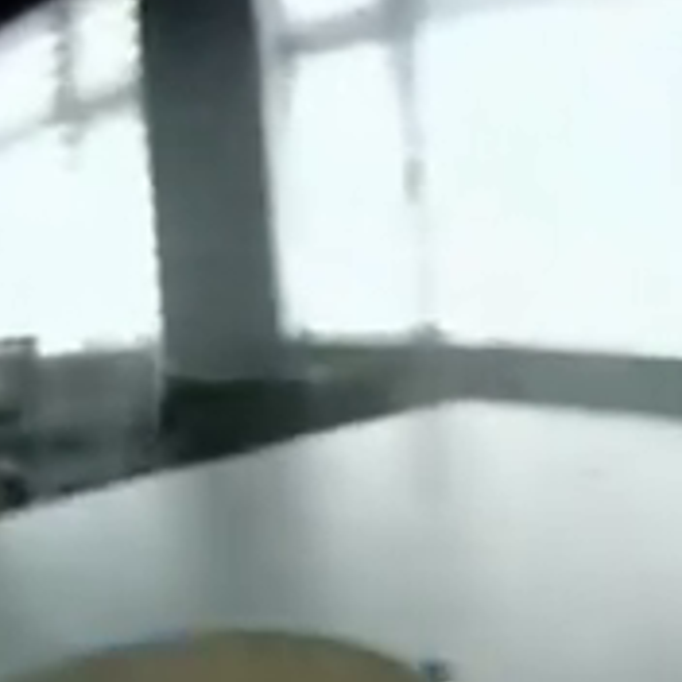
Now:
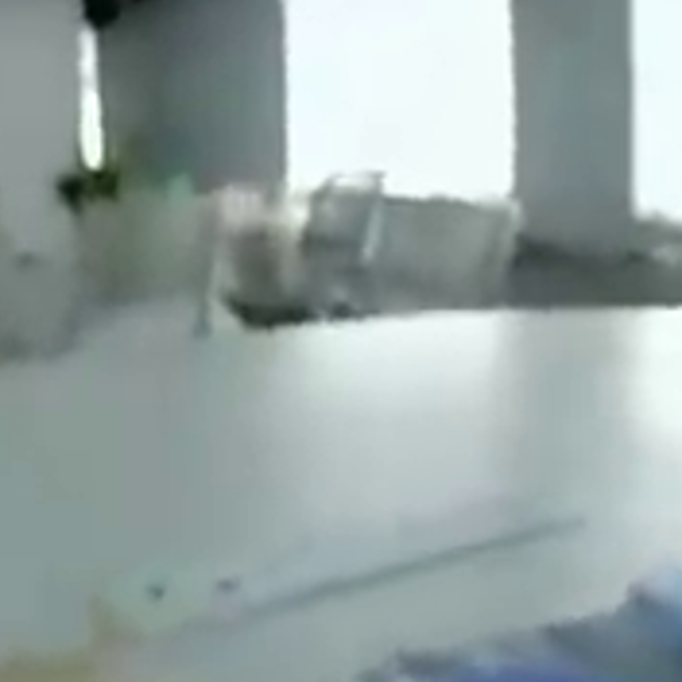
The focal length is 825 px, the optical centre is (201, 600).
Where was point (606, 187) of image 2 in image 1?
[252, 317]
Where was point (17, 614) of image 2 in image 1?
out of view
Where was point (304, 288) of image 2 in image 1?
out of view
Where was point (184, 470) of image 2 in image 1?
out of view
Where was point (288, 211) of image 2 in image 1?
out of view
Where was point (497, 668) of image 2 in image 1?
out of view
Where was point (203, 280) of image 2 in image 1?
out of view
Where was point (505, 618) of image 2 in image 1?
out of view
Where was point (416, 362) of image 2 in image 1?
[55, 552]
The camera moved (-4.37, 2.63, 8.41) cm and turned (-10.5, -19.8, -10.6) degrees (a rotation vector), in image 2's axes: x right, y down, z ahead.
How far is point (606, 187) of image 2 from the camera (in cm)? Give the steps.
Same point in image 1: (252, 317)
Lens distortion: too large to triangulate
Depth ≈ 233.8 cm
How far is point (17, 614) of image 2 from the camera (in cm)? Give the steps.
Same point in image 1: out of view, so can't triangulate
Depth ≈ 39.4 cm
